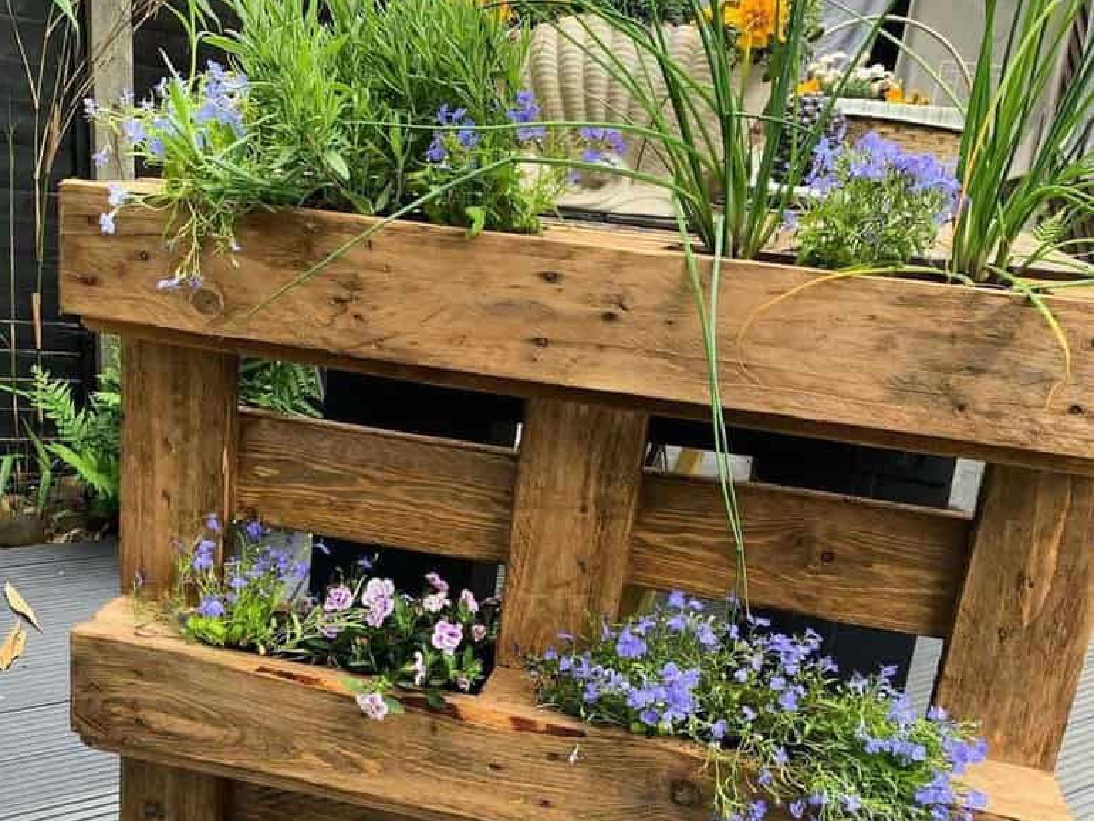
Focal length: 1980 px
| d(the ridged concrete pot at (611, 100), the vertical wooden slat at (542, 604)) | 0.5 meters |
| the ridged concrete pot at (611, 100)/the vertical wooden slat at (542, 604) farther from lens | the ridged concrete pot |
